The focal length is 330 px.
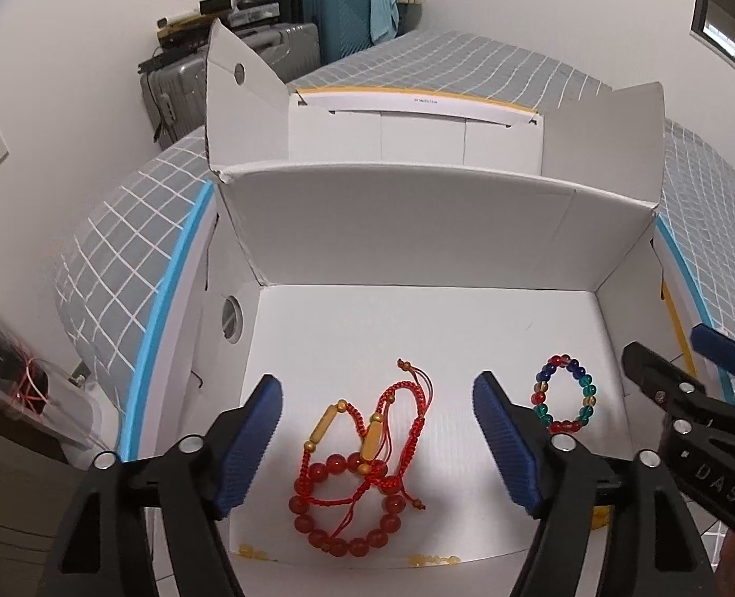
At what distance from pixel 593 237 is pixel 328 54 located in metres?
0.90

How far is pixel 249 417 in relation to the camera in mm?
85

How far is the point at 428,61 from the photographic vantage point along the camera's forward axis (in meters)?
0.71

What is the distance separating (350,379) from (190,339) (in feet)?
0.39

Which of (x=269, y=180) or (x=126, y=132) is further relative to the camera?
(x=126, y=132)

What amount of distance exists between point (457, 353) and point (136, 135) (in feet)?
2.98

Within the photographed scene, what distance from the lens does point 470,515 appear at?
6.94 inches

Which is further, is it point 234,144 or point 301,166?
point 234,144

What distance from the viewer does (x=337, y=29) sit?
69.0 cm

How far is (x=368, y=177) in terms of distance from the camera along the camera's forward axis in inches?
7.19

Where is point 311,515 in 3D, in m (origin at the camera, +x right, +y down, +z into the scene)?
(-0.038, 0.142, 0.177)

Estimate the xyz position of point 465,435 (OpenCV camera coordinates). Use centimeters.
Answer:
(6.8, 9.7, 20.9)

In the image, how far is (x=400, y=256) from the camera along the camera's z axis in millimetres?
242

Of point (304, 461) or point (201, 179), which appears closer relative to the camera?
point (304, 461)

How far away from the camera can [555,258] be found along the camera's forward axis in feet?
0.78

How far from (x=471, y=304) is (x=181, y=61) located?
74.5 centimetres

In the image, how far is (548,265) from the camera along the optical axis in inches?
9.62

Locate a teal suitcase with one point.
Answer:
(344, 15)
